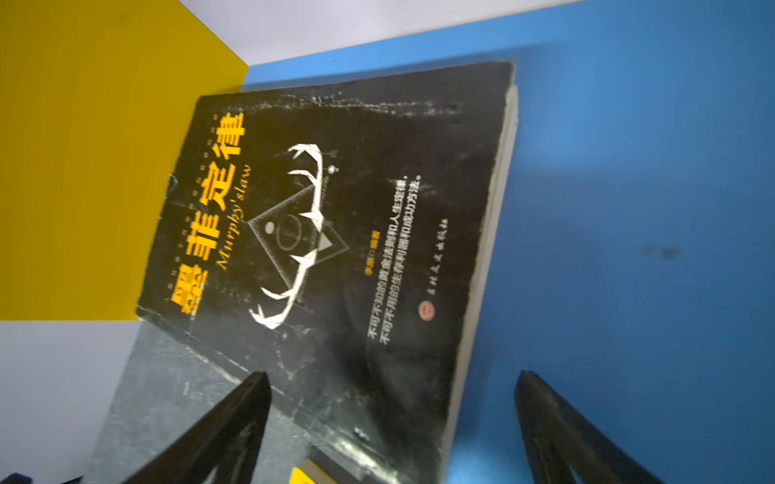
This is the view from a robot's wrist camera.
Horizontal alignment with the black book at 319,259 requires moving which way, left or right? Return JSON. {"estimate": "left"}
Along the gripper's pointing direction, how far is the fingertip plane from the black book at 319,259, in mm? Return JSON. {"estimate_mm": 47}
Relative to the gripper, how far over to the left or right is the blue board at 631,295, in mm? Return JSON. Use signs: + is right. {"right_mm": 84}
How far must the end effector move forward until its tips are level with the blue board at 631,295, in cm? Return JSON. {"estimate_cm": 1.3}
